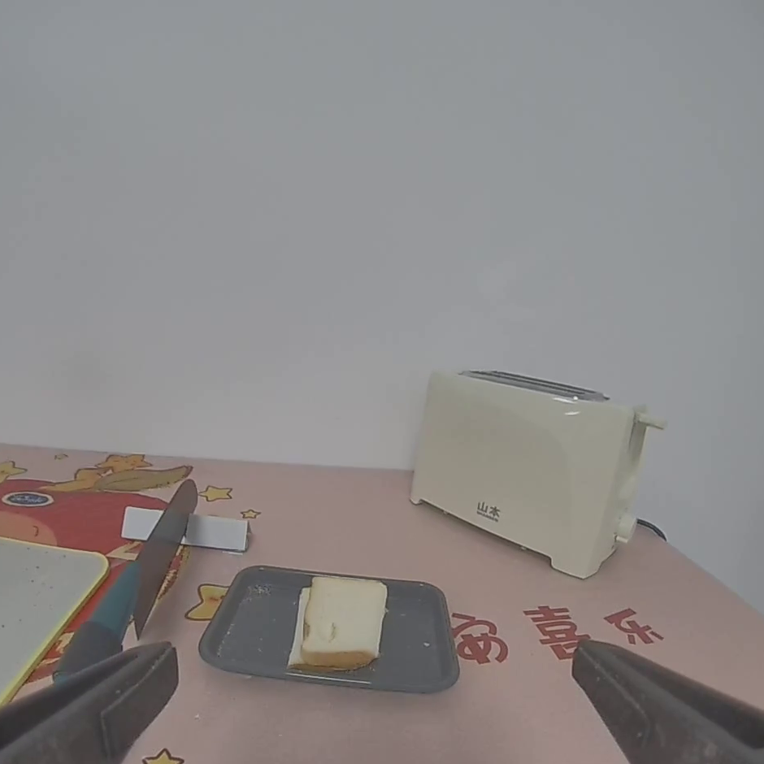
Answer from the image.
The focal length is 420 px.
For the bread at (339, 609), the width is 0.053m.
